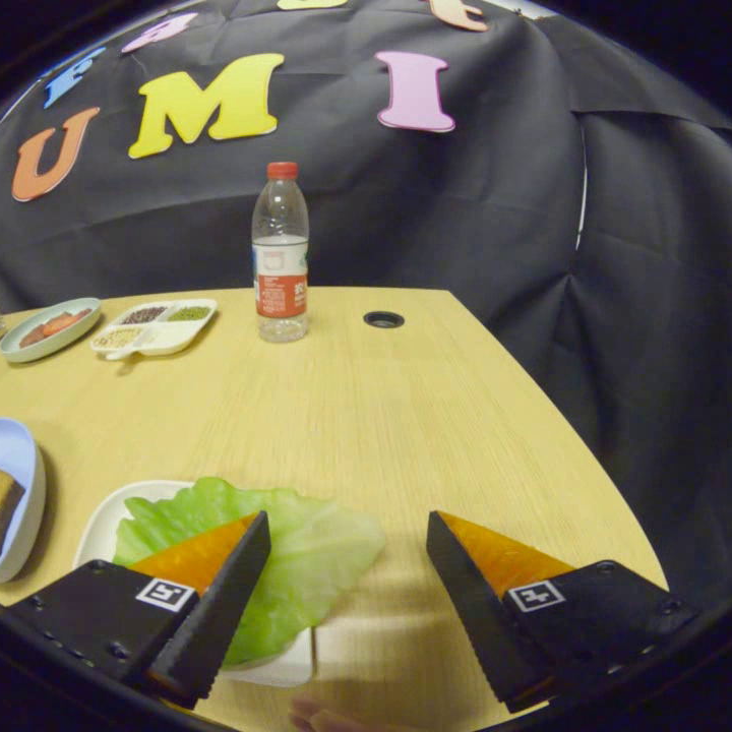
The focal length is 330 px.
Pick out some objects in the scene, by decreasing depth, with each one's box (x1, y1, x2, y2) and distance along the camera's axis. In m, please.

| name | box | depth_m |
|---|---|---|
| white divided tray | [90, 299, 218, 356] | 0.367 |
| clear plastic bottle | [252, 162, 309, 343] | 0.302 |
| green lettuce leaf | [114, 478, 385, 667] | 0.152 |

